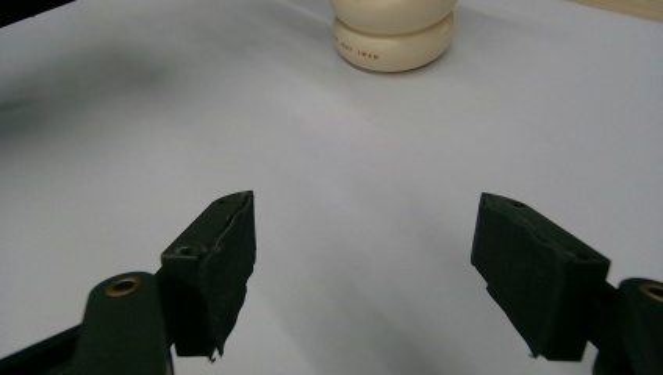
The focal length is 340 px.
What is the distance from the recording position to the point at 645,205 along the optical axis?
18.0cm

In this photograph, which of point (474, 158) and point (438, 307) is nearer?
point (438, 307)

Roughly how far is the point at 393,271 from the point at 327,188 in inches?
2.64

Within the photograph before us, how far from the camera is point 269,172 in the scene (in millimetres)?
228

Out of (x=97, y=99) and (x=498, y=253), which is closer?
(x=498, y=253)

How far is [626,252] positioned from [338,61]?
238 millimetres

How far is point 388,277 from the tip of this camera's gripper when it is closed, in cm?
7.6

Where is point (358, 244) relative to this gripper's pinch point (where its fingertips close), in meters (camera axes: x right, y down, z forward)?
(0.006, 0.025, 0.075)

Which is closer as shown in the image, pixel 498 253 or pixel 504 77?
pixel 498 253

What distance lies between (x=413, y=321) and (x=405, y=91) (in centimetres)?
17.2

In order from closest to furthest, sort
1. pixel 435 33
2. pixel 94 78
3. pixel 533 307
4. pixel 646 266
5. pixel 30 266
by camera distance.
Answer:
1. pixel 533 307
2. pixel 646 266
3. pixel 30 266
4. pixel 435 33
5. pixel 94 78

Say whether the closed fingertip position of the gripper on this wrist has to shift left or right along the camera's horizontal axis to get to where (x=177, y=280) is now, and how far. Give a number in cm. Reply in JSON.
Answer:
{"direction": "left", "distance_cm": 3.9}

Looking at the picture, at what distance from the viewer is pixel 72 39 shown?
39.4 centimetres

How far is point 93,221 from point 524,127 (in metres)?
0.292

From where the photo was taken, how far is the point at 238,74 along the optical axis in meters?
0.305

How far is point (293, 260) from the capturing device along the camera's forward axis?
0.187 meters

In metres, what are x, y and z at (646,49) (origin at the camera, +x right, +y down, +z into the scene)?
(0.241, -0.106, 0.259)

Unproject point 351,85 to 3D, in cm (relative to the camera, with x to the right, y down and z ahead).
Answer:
(1.6, -8.3, 27.4)

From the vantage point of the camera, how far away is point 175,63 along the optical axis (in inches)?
13.04

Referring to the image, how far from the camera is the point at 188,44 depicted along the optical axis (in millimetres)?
351

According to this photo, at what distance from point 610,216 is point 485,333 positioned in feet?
0.319

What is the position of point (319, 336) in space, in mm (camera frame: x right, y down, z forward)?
(-5, 71, 161)

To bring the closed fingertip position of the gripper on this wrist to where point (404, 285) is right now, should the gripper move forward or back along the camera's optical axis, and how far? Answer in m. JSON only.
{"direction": "forward", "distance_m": 0.058}

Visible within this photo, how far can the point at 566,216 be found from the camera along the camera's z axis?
0.596ft

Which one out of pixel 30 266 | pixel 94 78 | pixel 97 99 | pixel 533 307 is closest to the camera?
pixel 533 307

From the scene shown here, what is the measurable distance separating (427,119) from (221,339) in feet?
0.681

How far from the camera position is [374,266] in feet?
0.585
